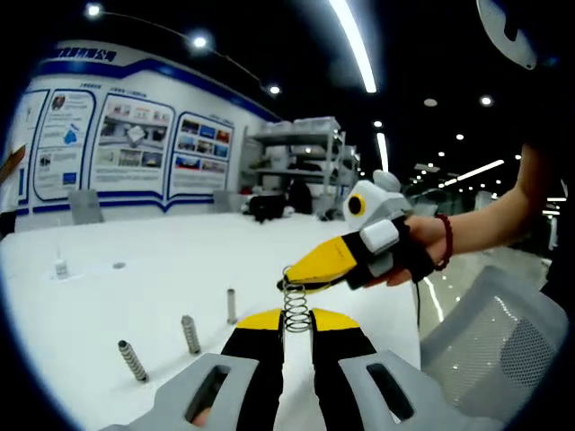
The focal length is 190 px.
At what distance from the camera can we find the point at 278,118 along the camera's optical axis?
11.308 ft

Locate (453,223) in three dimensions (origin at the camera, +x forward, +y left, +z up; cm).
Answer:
(17.6, -20.3, -0.4)

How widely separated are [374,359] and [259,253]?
55.7 centimetres

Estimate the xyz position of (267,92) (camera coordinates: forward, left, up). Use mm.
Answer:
(2954, 461, 2362)

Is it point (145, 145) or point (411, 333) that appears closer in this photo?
point (411, 333)

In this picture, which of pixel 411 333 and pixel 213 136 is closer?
pixel 411 333

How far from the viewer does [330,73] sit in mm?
2299

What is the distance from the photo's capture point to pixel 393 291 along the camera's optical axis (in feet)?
1.283

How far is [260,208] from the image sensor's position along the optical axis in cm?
124.1

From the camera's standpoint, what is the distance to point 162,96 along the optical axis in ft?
4.783

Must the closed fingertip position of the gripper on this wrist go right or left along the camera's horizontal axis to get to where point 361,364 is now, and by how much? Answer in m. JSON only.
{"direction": "right", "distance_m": 0.022}

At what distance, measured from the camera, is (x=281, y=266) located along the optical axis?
0.509m

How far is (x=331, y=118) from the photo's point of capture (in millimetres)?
2234

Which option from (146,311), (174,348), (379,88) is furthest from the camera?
(379,88)

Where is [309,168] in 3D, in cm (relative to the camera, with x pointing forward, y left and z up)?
(247.8, -23.3, 69.0)

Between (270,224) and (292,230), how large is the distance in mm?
162

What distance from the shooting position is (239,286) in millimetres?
367

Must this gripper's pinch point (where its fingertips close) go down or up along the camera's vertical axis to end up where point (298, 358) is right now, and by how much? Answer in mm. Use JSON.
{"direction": "down", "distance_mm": 118}

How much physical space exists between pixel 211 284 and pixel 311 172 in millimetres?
2151

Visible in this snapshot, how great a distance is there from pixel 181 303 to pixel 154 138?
215.7cm

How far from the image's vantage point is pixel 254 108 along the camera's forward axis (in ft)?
9.314

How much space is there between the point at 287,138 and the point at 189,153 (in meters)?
1.463

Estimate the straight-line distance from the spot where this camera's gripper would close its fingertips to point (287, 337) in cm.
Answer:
16.4

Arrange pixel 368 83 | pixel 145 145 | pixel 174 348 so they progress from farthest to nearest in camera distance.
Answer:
pixel 368 83 → pixel 145 145 → pixel 174 348

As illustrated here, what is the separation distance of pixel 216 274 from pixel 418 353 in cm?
42.9

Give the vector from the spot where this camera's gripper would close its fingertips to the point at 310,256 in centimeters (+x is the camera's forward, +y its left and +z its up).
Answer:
(1.4, -0.9, 3.3)
